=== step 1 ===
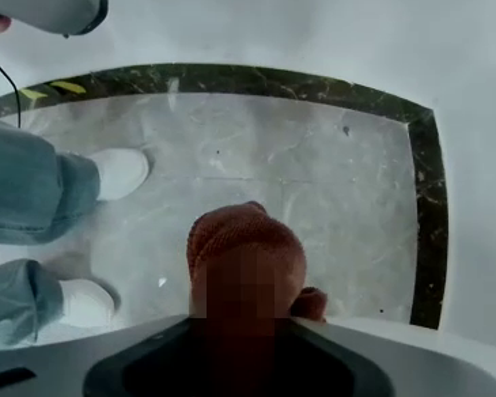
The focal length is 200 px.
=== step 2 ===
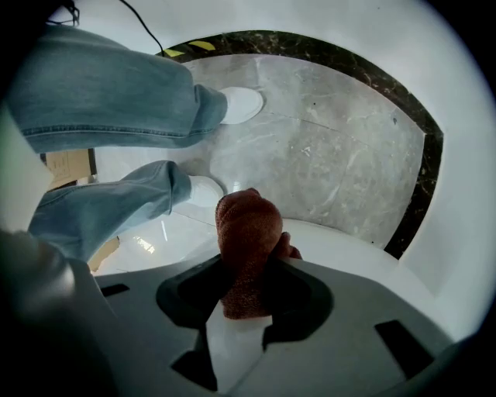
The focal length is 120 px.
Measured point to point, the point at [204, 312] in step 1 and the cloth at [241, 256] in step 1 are 3.4 cm apart.
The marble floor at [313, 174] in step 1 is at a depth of 44.2 cm.
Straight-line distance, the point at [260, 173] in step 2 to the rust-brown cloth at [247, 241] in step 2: 27.3 cm.
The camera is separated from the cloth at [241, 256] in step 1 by 9.8 cm.
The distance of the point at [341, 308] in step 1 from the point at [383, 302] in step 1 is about 13.0 cm.
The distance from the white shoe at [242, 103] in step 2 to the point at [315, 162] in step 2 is 25.2 cm.
